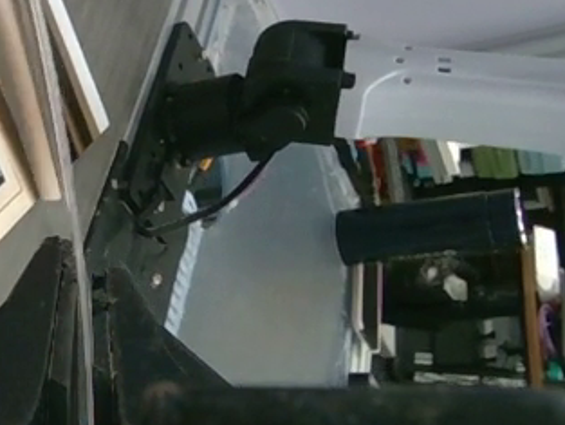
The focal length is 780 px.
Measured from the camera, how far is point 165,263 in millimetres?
600

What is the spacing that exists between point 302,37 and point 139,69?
0.428 feet

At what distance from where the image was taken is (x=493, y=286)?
3450 mm

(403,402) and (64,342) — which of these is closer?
(403,402)

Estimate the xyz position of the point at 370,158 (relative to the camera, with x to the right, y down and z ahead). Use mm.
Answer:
(114, -76, 1119)

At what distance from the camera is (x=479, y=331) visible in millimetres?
3480

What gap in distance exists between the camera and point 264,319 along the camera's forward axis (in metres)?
0.768

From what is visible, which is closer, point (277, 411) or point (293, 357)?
point (277, 411)

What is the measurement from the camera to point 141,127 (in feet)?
1.925

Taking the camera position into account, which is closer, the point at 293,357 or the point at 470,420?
the point at 470,420

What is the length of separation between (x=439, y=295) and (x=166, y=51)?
2939 mm

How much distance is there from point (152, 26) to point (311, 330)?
0.397 m

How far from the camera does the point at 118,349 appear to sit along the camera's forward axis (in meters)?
0.091

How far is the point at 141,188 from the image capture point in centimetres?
56.8

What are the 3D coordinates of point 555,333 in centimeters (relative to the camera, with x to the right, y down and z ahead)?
(94.0, 42.4, 309.0)

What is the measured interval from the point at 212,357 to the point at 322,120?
222mm

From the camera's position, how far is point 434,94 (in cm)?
55.3

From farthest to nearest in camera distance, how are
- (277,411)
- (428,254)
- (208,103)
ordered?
(428,254) > (208,103) > (277,411)

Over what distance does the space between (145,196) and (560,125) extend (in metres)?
0.280

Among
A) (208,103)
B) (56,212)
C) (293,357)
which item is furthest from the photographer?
(293,357)

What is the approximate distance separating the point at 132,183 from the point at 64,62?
0.104m

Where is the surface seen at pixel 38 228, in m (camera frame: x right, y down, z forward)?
(-0.148, 0.010, 0.459)

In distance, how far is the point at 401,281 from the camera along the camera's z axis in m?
3.476
